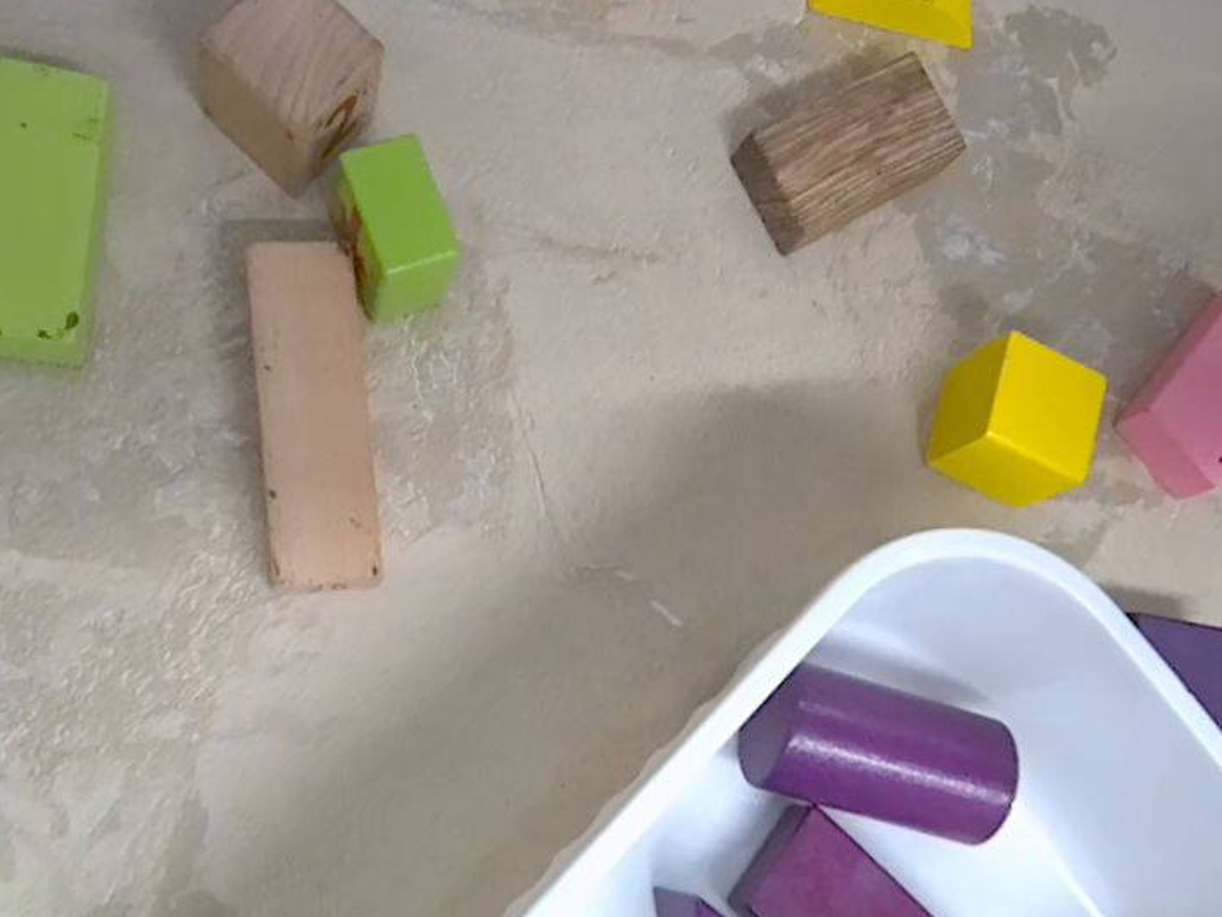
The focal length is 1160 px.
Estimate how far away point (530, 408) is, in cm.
28.4
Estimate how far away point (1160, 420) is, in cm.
31.4
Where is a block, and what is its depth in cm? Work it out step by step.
Location: (14, 275)
Edge pixels: (4, 356), (42, 65)
Span in the image = sqrt((42 - 4)^2 + (356 - 65)^2) = 293 px
Actual span: about 6.2 cm
Distance = focal length * actual span / span in the image = 1160 * 6.2 / 293 = 24.5 cm
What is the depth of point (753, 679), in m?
0.221
